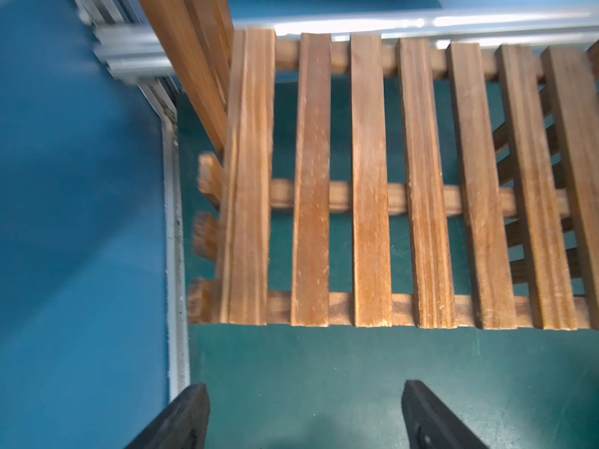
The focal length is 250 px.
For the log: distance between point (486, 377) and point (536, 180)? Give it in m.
approximately 0.232 metres
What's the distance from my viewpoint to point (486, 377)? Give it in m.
approximately 0.280 metres
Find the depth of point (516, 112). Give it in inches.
approximately 7.2 inches
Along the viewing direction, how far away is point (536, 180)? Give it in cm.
approximately 17.1 centimetres
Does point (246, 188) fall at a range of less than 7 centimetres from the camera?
no
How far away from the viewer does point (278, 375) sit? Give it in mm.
approximately 277 millimetres
